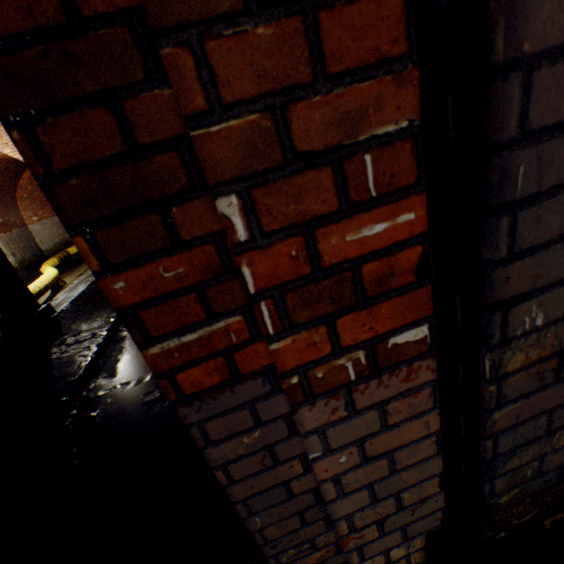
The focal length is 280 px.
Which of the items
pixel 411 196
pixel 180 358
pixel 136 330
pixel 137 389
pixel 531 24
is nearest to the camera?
pixel 531 24

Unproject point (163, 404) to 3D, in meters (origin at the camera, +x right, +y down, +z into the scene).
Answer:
(-1.36, 1.40, 3.25)

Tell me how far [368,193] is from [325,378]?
383 mm

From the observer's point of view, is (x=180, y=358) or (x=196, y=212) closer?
(x=196, y=212)

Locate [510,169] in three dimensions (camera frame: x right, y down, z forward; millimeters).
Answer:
(333, -164, 411)

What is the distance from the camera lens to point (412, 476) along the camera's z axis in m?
0.81

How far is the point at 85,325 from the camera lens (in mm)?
5594

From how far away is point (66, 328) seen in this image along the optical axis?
17.9ft

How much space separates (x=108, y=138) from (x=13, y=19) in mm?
186

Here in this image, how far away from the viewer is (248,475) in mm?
887

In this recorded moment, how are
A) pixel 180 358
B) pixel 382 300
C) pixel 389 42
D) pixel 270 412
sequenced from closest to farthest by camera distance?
pixel 389 42
pixel 382 300
pixel 180 358
pixel 270 412

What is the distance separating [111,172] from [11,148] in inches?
424

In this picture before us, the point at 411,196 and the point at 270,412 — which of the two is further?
the point at 270,412

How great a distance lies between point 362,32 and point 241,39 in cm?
17

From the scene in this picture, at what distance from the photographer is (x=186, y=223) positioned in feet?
1.90

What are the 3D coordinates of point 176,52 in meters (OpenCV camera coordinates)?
(-0.13, -0.29, 0.36)

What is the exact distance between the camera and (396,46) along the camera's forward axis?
1.34 feet

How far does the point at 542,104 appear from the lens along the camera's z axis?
38cm

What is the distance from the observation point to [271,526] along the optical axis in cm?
101

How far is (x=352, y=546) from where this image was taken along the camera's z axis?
88 cm

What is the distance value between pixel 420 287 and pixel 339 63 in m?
0.42

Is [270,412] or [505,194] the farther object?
[270,412]

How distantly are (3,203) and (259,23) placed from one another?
17198mm
